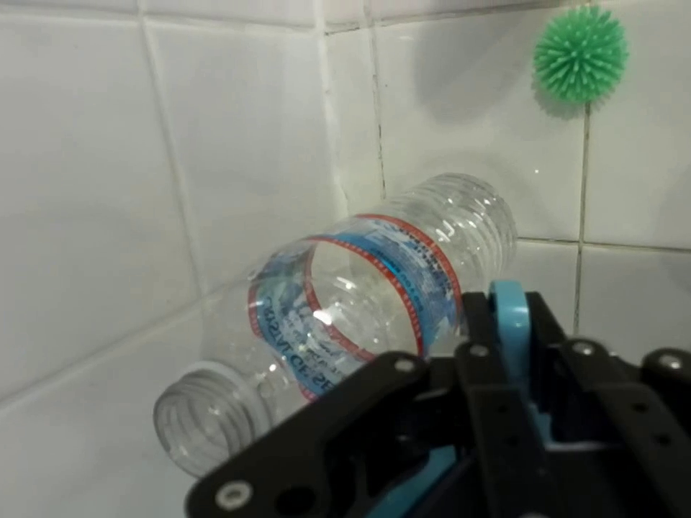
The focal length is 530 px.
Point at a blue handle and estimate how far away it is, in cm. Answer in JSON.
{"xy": [514, 323], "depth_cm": 15.1}
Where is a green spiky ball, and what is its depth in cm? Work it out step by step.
Location: (579, 55)
Endpoints: (545, 32), (620, 77)
Apparent size = √((620 - 545)² + (77 - 32)²) = 87 px
Actual size ≈ 3.6 cm
Depth = focal length × actual size / apparent size = 530 × 3.6 / 87 = 21.9 cm
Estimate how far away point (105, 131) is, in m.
0.191
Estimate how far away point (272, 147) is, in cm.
26.7
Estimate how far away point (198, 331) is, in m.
0.235
